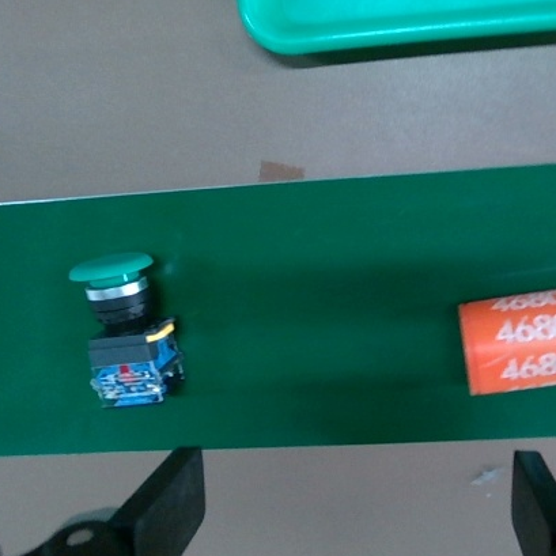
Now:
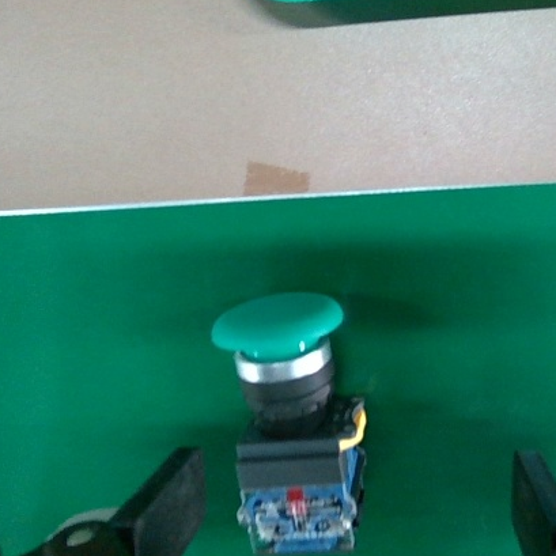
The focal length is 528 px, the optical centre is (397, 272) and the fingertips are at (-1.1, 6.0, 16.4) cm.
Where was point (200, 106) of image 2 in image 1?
[227, 123]
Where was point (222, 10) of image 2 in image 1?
[243, 57]
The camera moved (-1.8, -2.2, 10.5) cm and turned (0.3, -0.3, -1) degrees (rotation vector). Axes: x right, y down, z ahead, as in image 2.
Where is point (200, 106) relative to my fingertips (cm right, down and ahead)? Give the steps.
Same point in image 1: (227, 123)
Lens distortion: small
Corrected for the turn = (227, 123) rotated by (-0.3, 0.3, 1) degrees = (233, 123)
Parallax in x = 233 − 200 = 33 px
Pixels from centre = 233 − 397 = -164 px
Depth = (focal length × move right − pixels from centre × move ahead) / parallax = (528 × (-1.8) − (-164) × 10.5) / 33 = (-950.4 − (-1722)) / 33 = 771.6 / 33 = 23.4 cm
Right of the camera = (x − centre x) × depth / focal length = (200 − 397) × 23.4 / 528 = -8.7 cm
Down from the camera = (y − centre y) × depth / focal length = (106 − 272) × 23.4 / 528 = -7.4 cm
From the fingertips = (right, down, depth) − fingertips = (-8.7, -7.4, 23.4) − (-1.1, 6.0, 16.4) = (-7.6, -13.4, 7.0) cm
Between the fingers? no
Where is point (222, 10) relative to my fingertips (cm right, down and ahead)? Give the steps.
Same point in image 1: (243, 57)
Lens distortion: small
Corrected for the turn = (243, 57) rotated by (-0.3, 0.3, 1) degrees = (250, 58)
Parallax in y = 58 − 10 = 48 px
Pixels from centre = 58 − 272 = -214 px
Depth = (focal length × move down − pixels from centre × move ahead) / parallax = (528 × (-2.2) − (-214) × 10.5) / 48 = (-1161.6 − (-2247)) / 48 = 1085.4 / 48 = 22.6 cm
Right of the camera ≈ -7.6 cm
Down from the camera ≈ -11.3 cm
From the fingertips = (right, down, depth) − fingertips = (-7.6, -11.3, 22.6) − (-1.1, 6.0, 16.4) = (-6.5, -17.3, 6.2) cm
Between the fingers? no
